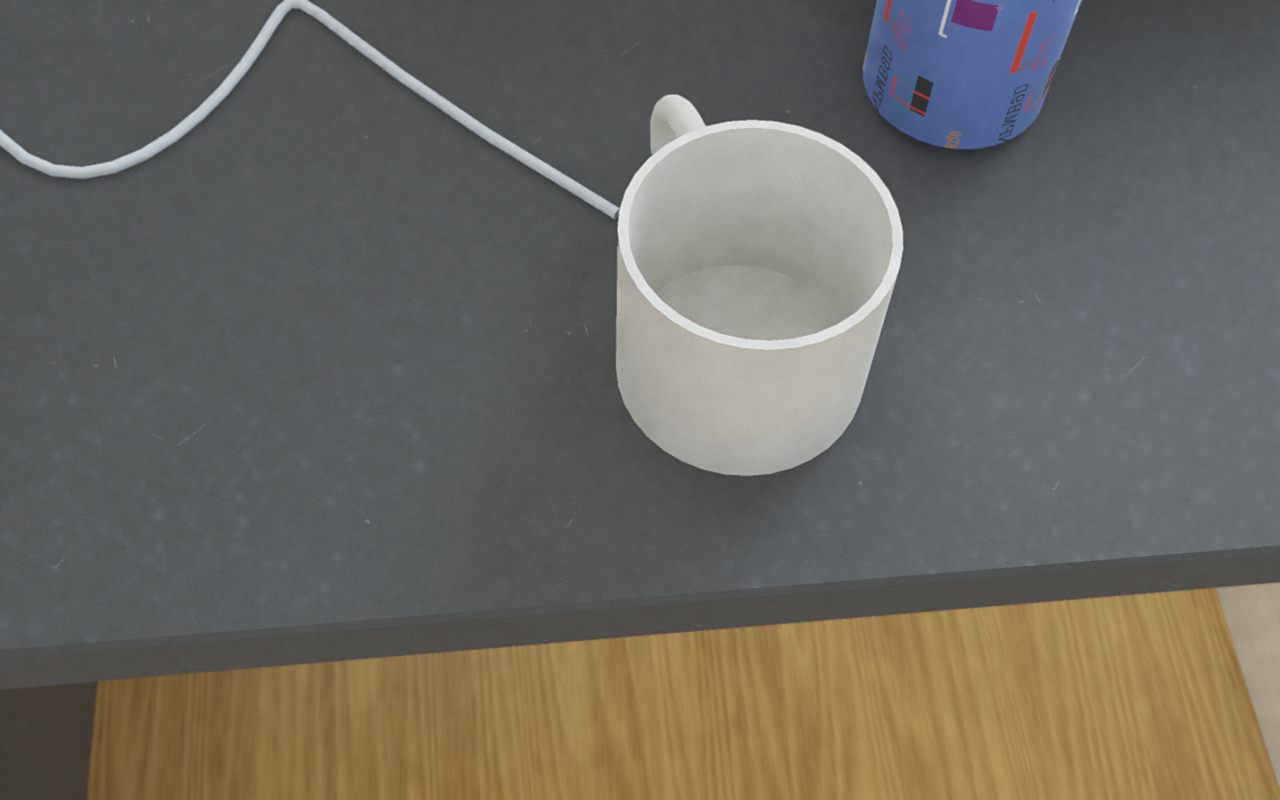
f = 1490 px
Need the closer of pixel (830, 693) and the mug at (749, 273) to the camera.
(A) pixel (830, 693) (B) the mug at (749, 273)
(B)
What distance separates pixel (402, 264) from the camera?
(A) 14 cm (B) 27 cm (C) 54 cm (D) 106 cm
(C)
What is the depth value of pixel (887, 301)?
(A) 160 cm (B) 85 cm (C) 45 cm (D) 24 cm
(C)
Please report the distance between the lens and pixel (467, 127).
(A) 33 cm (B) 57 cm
(B)
